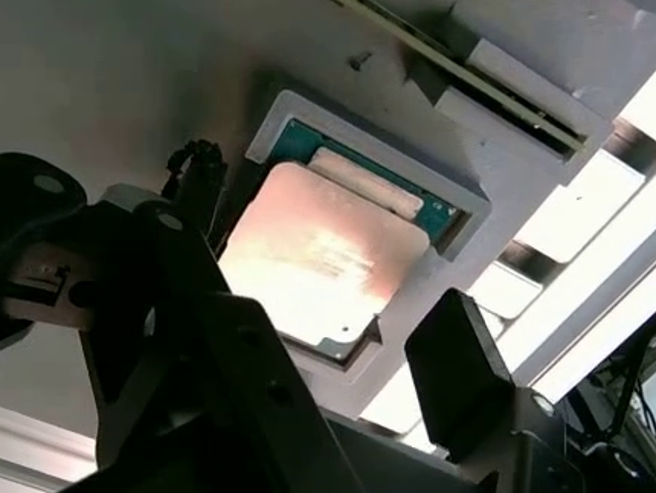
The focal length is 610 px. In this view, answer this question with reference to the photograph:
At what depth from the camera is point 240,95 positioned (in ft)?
0.459

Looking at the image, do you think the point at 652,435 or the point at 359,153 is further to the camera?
the point at 652,435

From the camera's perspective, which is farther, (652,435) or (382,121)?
(652,435)

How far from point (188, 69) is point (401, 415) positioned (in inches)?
5.21

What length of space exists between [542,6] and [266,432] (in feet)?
0.362

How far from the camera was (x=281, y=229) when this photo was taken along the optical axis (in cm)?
14.1

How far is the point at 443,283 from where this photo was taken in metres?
0.170

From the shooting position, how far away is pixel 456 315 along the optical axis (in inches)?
5.92

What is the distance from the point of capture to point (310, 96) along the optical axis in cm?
13.9

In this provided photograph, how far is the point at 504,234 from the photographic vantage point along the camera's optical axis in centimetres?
16.4

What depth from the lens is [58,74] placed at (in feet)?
0.441

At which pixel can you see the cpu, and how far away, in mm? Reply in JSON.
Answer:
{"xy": [321, 266], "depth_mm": 146}

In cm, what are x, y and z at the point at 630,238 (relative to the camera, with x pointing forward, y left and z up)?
(17.6, -8.5, 0.2)

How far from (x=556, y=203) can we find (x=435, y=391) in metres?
0.063

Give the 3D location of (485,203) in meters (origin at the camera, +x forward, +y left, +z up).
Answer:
(0.145, -0.037, 0.010)

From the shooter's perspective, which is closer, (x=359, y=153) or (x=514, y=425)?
(x=514, y=425)

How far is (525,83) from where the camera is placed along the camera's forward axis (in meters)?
0.120
